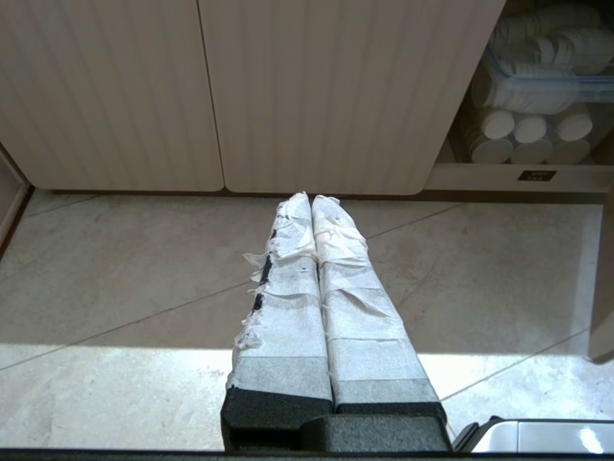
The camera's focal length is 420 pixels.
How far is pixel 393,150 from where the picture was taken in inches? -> 32.6 inches
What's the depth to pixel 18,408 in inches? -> 26.5 inches
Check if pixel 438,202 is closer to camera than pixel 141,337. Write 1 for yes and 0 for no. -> 0
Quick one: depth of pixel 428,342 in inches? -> 31.4 inches
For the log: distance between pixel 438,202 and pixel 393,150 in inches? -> 9.6 inches
